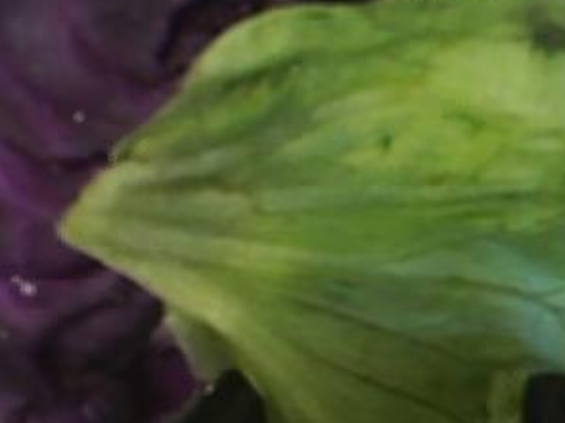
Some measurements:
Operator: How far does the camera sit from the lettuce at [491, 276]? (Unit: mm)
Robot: 112 millimeters
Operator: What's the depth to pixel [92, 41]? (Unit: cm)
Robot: 11.4 centimeters
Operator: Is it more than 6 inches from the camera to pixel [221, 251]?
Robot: no
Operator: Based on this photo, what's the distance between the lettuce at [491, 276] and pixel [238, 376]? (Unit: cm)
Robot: 3.3 centimeters
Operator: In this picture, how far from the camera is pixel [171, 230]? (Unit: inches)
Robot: 4.4 inches
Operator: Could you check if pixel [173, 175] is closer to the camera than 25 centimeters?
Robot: yes
